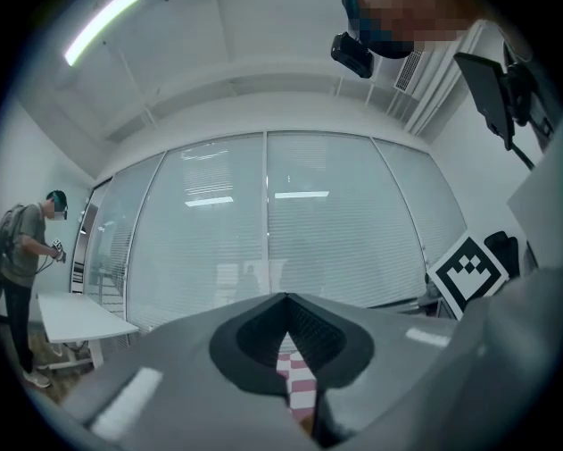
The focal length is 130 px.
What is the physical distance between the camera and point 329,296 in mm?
609

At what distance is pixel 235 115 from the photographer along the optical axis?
1219 mm

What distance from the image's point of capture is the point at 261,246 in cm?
70.8

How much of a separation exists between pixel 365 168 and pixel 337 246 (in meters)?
0.701

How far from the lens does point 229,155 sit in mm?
975

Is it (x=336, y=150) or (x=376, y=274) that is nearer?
(x=376, y=274)

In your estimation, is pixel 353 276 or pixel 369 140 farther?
pixel 369 140

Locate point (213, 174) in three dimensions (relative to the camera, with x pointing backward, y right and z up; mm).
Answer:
(-905, -502, 377)

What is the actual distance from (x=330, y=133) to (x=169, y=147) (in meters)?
1.640

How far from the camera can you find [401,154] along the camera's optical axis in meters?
1.002

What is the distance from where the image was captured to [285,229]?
746 millimetres

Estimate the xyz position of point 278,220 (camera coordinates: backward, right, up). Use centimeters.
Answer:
(-76.7, -1.5, 3.1)

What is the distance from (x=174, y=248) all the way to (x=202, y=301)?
0.368 meters

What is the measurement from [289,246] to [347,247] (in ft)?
1.062

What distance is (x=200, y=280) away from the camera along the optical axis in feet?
2.103

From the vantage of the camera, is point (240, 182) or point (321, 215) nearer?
point (321, 215)

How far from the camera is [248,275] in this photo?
2.150ft

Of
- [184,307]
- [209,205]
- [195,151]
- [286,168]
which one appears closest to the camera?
[184,307]

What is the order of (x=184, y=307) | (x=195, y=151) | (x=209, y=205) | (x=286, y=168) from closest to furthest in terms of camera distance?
(x=184, y=307) → (x=209, y=205) → (x=286, y=168) → (x=195, y=151)

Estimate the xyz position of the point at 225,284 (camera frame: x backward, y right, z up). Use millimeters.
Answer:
(-638, -292, -305)

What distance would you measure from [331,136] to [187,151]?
1348mm

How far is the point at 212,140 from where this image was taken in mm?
1063

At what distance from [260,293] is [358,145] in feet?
4.581
